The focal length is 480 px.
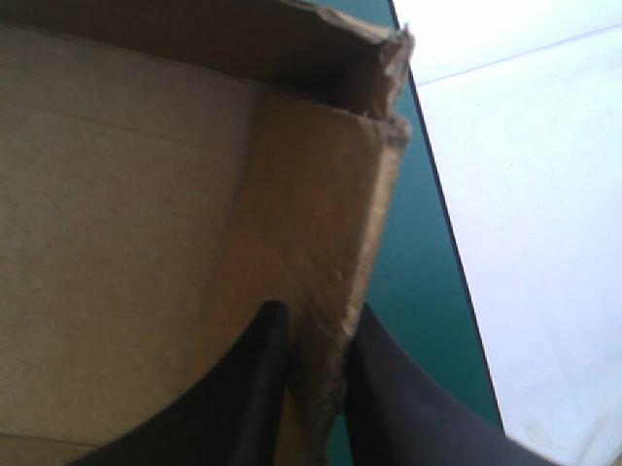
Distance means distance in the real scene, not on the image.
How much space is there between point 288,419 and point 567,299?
0.21 m

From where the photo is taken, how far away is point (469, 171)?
252 millimetres

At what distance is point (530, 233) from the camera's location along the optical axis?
25.9 cm

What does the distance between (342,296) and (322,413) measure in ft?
0.08

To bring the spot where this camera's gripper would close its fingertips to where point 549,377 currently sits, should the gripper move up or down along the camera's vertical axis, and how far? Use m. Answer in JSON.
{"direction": "down", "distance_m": 0.060}

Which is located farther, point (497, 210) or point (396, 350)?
point (497, 210)

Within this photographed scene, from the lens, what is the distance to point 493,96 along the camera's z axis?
251 mm

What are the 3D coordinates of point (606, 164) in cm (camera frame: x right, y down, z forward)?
(16.0, -2.5, 26.1)

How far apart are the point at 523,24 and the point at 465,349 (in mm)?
173

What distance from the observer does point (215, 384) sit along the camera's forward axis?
3.17 inches

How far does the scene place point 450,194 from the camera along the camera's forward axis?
9.86 inches

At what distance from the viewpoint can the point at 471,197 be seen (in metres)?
0.25

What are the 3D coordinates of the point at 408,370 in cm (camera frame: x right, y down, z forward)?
(1.8, 2.9, 8.7)

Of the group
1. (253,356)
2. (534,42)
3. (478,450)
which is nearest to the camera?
(478,450)

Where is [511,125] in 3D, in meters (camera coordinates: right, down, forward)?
(0.106, -0.044, 0.253)

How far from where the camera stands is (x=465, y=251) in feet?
0.83

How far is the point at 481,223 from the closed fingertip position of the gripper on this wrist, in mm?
162

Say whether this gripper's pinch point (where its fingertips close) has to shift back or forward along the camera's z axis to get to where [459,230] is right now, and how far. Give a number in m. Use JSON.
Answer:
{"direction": "forward", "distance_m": 0.130}

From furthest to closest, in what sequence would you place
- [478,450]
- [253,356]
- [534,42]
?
[534,42]
[253,356]
[478,450]

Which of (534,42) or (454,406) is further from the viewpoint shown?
(534,42)

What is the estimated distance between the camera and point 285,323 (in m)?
0.11

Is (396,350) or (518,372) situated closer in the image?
(396,350)

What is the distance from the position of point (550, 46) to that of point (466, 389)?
0.19m

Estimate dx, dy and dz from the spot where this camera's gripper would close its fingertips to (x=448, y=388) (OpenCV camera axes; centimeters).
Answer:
(7.2, 6.3, 13.4)

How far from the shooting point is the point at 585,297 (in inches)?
10.46

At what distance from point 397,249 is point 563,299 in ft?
0.32

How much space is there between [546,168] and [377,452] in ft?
0.74
